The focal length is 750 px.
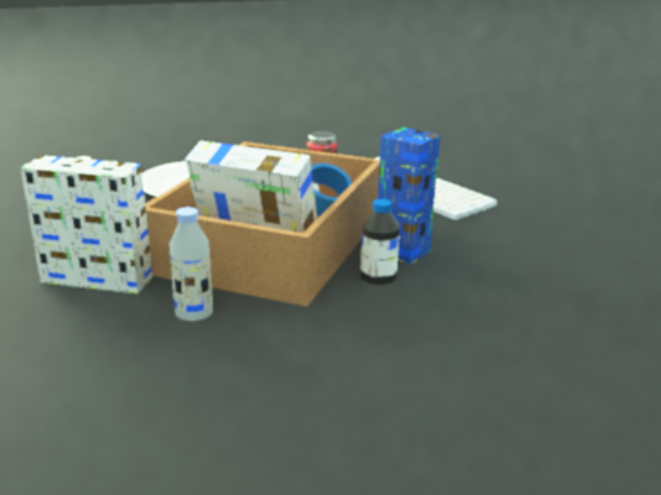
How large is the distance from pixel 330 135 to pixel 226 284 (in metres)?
0.498

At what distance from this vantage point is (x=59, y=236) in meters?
1.197

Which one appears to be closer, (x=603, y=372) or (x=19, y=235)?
(x=603, y=372)

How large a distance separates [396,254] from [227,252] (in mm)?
280

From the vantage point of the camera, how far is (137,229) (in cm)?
118.9

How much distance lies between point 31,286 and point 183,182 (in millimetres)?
316

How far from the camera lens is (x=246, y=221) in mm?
1315

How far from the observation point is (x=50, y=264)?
1223mm

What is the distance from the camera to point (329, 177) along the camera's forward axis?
143.6cm

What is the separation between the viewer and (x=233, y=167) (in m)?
1.243

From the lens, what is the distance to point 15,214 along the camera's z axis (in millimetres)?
1503

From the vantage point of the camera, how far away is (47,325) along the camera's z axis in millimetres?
1118

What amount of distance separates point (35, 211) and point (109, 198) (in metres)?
0.134

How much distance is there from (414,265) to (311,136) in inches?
16.07

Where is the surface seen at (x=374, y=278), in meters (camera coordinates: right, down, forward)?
(0.074, 0.053, 1.257)

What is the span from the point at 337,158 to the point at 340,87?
111.7cm

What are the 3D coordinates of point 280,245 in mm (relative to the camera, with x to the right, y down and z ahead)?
(-77, -3, 1160)

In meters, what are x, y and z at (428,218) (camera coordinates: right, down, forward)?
(0.175, -0.051, 1.342)

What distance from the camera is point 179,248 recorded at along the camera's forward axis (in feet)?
3.586
